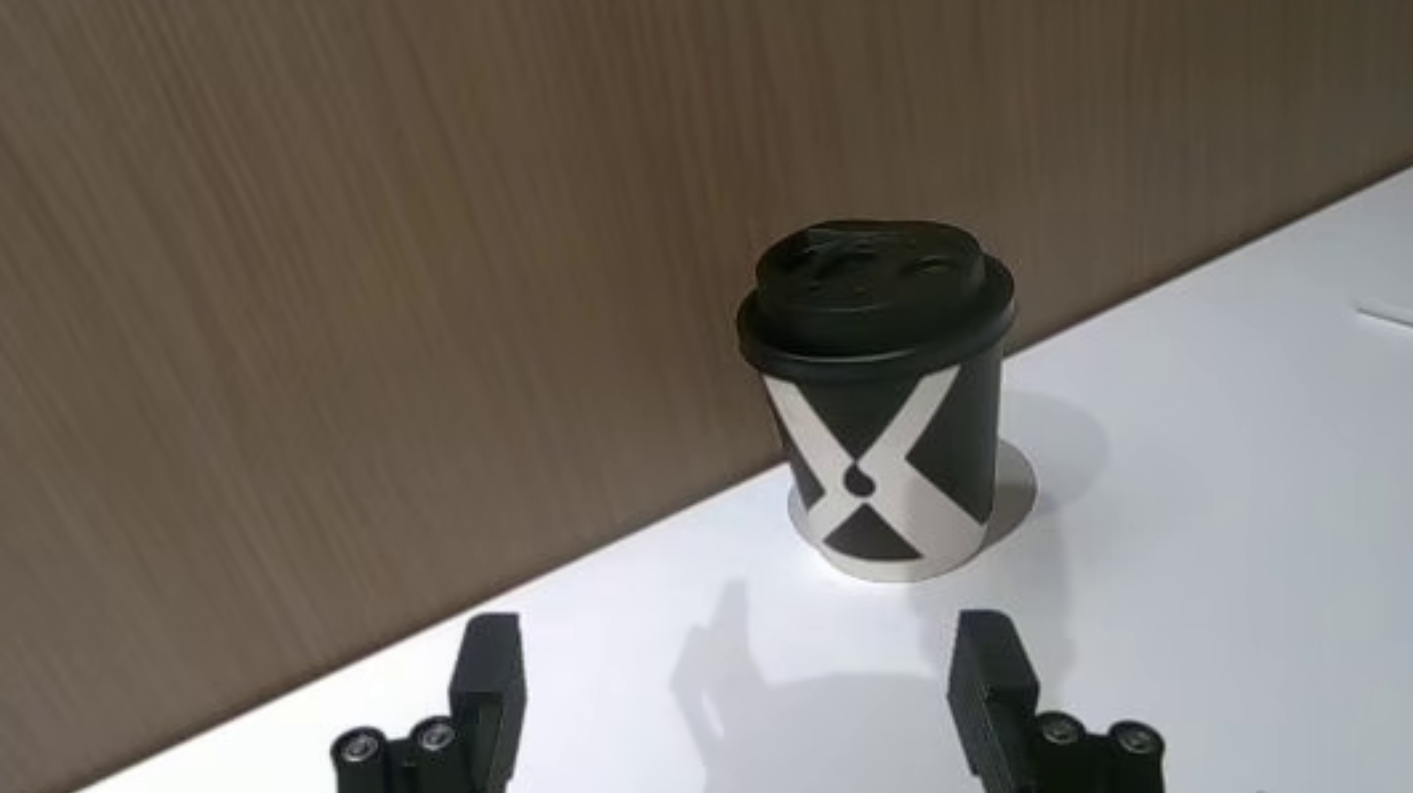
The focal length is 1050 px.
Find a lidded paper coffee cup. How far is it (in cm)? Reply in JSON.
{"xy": [876, 413], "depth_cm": 31.4}
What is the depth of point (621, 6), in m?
0.346
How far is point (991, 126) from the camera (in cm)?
43.3
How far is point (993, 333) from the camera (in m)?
0.308
